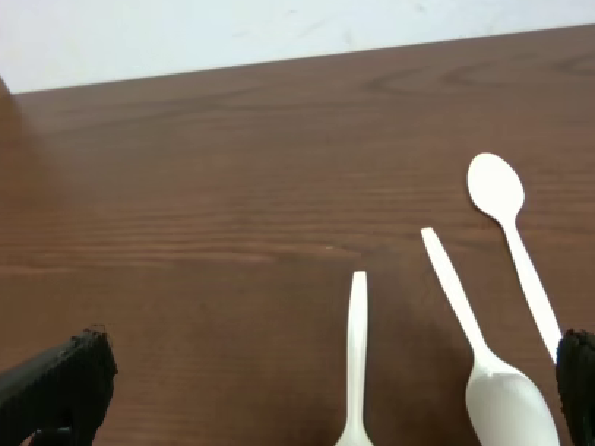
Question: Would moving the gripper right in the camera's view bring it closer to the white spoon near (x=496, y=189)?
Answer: yes

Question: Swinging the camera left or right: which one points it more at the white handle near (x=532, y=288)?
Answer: right

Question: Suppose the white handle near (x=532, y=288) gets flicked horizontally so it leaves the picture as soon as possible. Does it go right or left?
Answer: right

